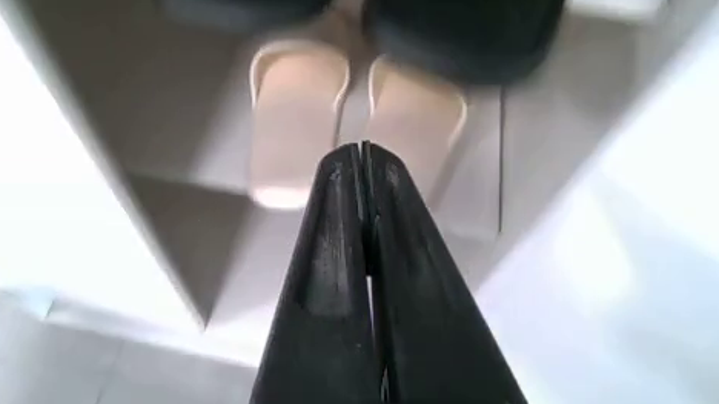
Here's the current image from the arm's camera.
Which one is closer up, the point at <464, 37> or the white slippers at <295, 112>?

The point at <464, 37>

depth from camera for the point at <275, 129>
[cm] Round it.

Approx. 46 centimetres

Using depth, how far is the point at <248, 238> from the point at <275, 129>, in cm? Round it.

Approx. 27 centimetres

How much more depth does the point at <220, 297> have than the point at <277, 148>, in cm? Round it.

Approx. 21 centimetres

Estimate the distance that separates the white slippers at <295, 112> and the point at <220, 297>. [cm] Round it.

Approx. 31 centimetres

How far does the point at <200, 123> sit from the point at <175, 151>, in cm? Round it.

Approx. 4 centimetres

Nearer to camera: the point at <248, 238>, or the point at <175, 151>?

The point at <175, 151>

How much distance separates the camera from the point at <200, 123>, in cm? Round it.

Approx. 47 centimetres

